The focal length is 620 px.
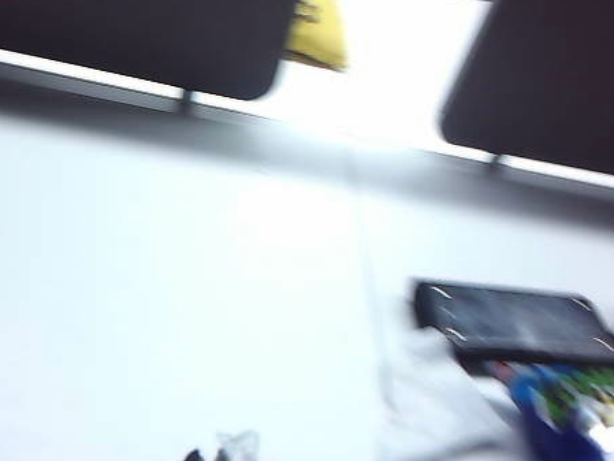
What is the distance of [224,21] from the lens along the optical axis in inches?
25.24

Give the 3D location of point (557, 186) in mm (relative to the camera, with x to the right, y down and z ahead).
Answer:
(321, -57, 825)

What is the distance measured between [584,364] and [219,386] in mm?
308

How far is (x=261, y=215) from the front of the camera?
2.000 ft

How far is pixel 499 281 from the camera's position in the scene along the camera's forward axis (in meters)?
0.64

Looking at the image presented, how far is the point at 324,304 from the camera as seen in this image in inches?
21.23

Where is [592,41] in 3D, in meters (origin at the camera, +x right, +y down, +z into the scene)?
(0.300, -0.199, 0.673)

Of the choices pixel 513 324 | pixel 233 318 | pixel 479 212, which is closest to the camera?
pixel 233 318

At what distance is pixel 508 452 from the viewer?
0.47 m

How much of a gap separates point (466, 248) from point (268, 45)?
0.987 ft

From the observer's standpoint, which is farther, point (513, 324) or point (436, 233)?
point (436, 233)

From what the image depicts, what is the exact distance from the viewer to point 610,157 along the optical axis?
0.78 metres

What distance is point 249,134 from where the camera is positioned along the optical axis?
28.33 inches

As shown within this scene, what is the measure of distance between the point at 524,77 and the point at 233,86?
32.3cm

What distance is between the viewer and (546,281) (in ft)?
2.16

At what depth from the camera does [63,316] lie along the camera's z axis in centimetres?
45.1

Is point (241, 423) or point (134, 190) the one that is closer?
point (241, 423)

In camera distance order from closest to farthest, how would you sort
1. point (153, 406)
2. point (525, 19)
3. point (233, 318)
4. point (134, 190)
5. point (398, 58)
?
point (153, 406) < point (233, 318) < point (134, 190) < point (525, 19) < point (398, 58)

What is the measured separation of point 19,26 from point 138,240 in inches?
11.40

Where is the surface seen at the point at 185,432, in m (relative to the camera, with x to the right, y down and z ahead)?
(-0.080, 0.133, 0.409)

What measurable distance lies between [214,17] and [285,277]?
0.945 feet

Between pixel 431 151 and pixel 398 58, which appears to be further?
pixel 398 58

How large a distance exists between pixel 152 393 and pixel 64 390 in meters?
0.06
